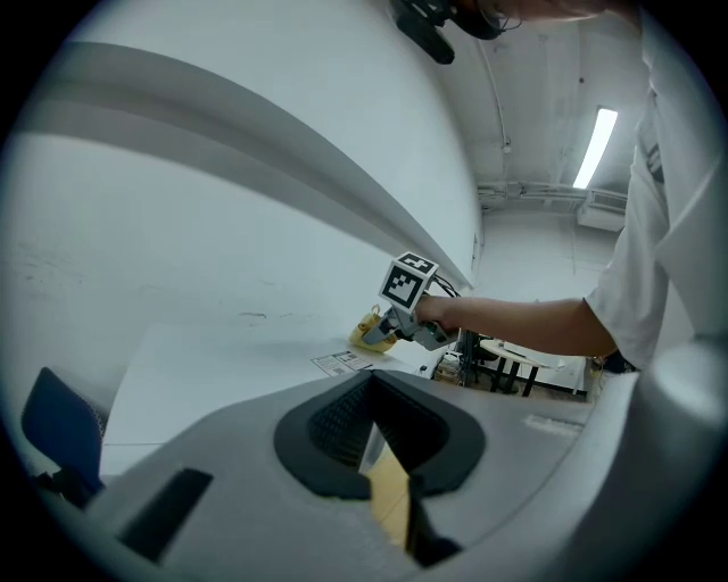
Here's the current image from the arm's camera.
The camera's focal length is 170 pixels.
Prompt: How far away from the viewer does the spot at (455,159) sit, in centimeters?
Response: 124.4 centimeters

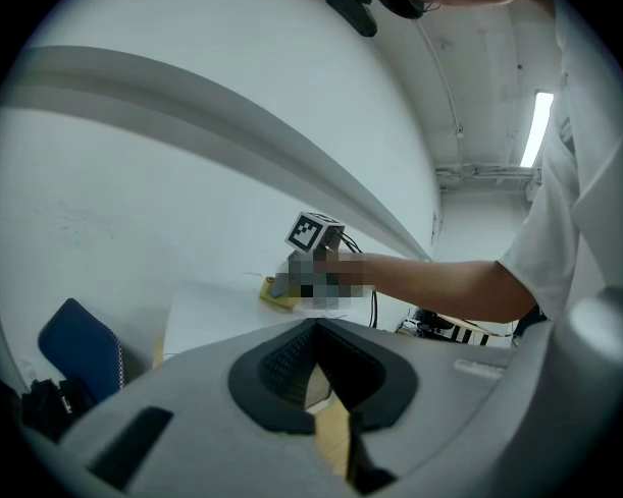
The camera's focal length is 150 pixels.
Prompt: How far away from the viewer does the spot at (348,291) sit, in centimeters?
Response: 24.3 centimeters

